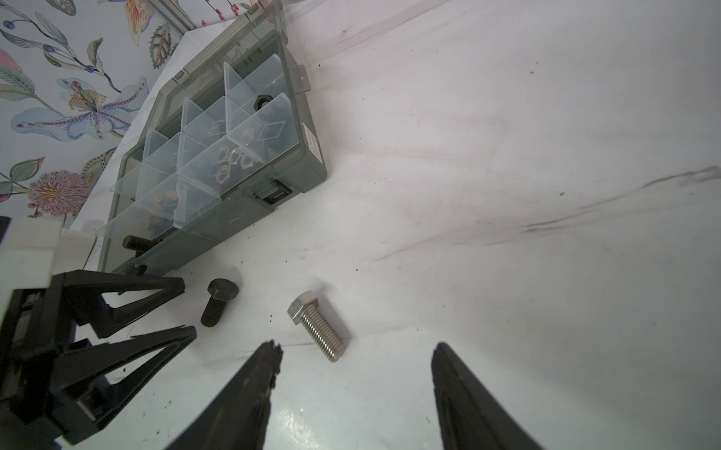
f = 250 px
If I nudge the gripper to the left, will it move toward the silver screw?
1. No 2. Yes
2
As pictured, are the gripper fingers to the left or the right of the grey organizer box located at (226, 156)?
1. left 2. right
2
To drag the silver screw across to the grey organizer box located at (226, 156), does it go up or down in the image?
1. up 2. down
1
